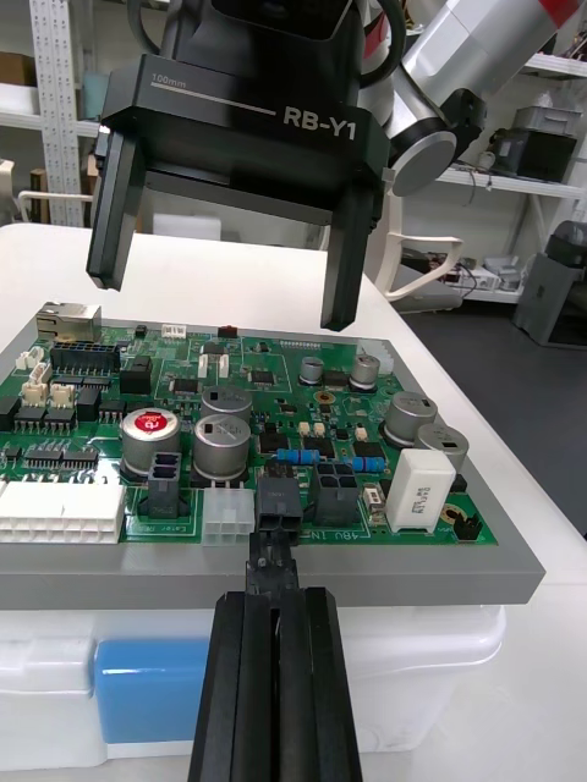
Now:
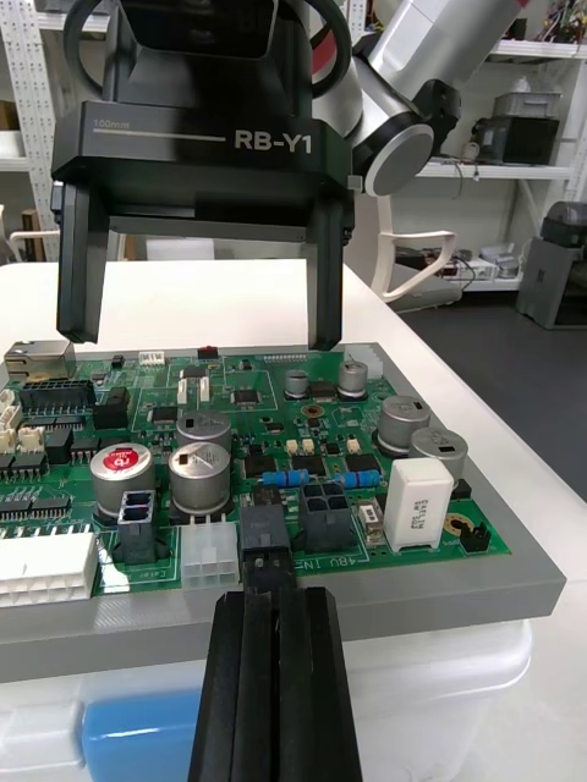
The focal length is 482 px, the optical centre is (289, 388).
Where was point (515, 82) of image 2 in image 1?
[538, 96]
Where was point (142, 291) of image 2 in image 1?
[150, 264]
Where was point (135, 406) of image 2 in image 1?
[157, 375]
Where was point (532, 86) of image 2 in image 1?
[554, 102]
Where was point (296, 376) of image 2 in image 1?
[312, 364]
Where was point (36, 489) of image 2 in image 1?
[65, 442]
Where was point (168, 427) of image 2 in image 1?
[188, 398]
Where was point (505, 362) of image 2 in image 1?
[496, 373]
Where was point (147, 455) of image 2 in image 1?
[174, 421]
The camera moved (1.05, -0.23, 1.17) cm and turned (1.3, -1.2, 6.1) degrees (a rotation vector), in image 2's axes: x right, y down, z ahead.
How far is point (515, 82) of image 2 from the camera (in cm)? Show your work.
In image 1: (538, 96)
Lens distortion: too large to triangulate
Depth ≈ 298.2 cm
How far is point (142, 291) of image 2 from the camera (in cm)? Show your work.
In image 1: (150, 264)
Lens distortion: small
Corrected for the turn = (150, 264) rotated by (-1.3, 1.2, -6.1) degrees = (150, 291)
Shift in x = 150 - 142 = 8 px, too small to triangulate
Depth ≈ 85.3 cm
